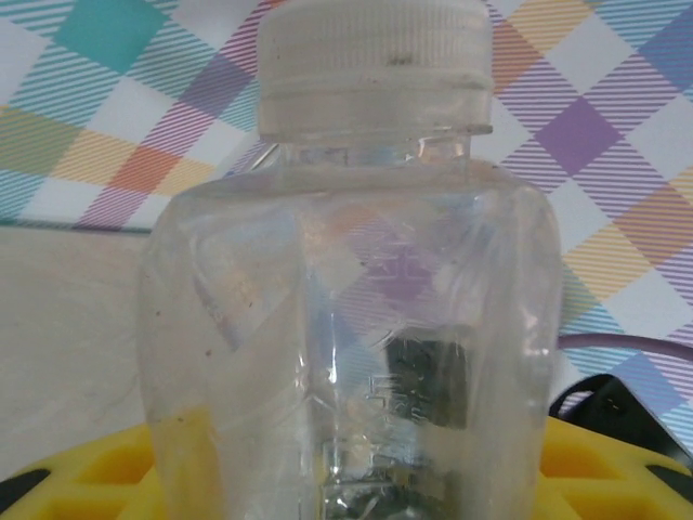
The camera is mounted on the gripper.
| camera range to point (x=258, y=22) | 0.56m |
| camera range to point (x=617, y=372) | 0.64m |
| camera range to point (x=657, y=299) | 0.61m |
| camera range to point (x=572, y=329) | 0.66m |
